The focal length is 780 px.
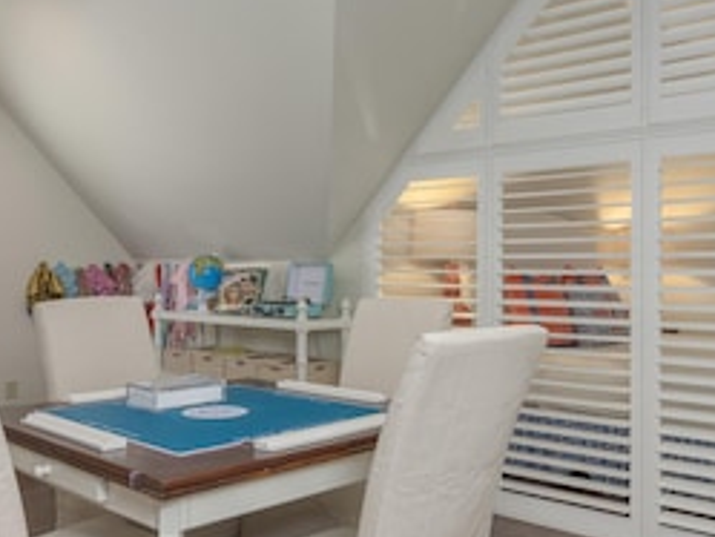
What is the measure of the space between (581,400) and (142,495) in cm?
233

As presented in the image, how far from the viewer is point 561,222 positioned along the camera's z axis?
350 centimetres

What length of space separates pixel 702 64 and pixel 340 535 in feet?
7.63

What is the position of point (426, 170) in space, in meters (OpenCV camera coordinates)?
(0.35, -0.50, 4.01)

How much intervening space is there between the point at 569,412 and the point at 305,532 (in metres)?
1.50

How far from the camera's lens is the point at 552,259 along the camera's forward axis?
3.56 meters

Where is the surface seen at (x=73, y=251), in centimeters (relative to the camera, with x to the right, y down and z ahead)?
(-198, -12, 536)

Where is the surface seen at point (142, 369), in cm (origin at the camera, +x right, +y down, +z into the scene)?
(-79, 36, 283)

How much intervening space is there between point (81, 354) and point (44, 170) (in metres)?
2.96

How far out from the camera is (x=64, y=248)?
5314 millimetres

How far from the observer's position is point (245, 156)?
4.13 meters

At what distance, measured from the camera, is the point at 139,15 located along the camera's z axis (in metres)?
3.64

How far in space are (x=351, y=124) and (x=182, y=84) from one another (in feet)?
3.08

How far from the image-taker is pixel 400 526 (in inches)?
60.4

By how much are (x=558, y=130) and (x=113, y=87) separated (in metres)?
2.36

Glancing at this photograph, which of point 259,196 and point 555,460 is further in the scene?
point 259,196

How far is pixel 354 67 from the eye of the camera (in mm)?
3382

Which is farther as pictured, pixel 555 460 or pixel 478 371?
pixel 555 460

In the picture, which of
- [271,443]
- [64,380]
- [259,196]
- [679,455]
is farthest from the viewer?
[259,196]

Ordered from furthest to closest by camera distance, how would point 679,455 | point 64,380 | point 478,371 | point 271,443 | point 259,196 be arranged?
point 259,196, point 679,455, point 64,380, point 271,443, point 478,371

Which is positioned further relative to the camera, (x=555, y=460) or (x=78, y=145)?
(x=78, y=145)

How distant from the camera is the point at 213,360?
454cm

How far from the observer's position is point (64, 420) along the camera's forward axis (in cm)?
200
